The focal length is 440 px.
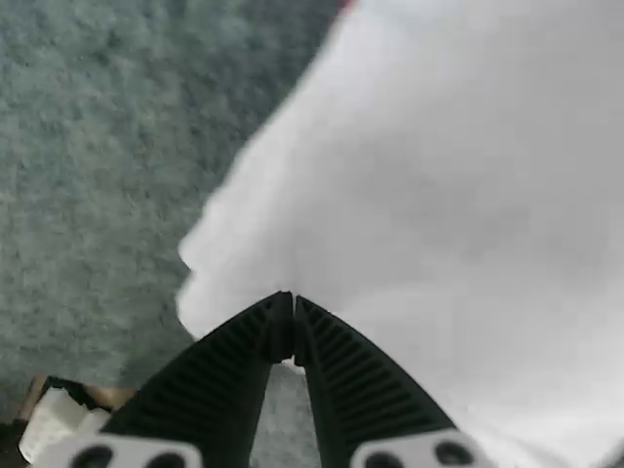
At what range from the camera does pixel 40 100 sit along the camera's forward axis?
0.564 ft

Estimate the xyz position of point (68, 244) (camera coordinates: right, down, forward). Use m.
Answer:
(-0.117, 0.004, 0.204)

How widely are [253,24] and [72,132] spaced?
0.086 metres

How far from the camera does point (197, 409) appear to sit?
8.6cm

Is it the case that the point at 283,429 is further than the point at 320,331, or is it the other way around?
the point at 283,429

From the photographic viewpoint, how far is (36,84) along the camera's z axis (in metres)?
0.169

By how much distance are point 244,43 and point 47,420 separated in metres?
0.231

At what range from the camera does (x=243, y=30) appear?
0.502 ft

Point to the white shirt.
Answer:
(439, 195)

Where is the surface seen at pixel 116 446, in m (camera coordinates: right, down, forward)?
(-0.033, 0.034, 0.072)

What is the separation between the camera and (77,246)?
204 millimetres

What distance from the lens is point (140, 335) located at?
0.227 m

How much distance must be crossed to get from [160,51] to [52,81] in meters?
0.046

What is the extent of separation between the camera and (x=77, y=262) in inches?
8.22

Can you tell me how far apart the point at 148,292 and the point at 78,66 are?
0.340 ft

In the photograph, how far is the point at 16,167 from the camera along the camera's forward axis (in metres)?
0.187

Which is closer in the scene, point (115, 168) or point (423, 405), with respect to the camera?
point (423, 405)

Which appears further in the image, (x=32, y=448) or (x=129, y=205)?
(x=32, y=448)
